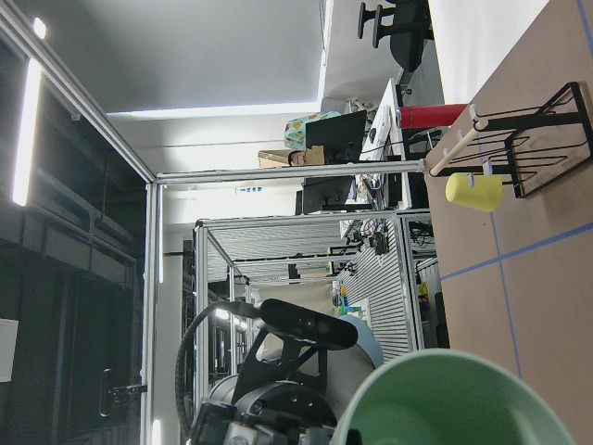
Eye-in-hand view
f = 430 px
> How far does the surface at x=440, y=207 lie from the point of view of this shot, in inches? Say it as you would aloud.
Fifty-two inches.
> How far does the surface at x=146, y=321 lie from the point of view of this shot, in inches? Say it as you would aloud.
Fifty-two inches.
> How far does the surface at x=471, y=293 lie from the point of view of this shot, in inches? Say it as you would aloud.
Forty-five inches.
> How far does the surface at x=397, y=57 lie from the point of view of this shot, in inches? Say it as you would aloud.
One hundred eighteen inches.
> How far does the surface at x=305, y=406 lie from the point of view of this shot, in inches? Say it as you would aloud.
Thirteen inches.
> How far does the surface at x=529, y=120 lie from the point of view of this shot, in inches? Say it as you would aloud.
Twenty-six inches.
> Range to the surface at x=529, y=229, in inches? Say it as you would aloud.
Thirty-four inches.
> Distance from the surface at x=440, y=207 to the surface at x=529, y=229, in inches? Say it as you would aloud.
Nineteen inches.
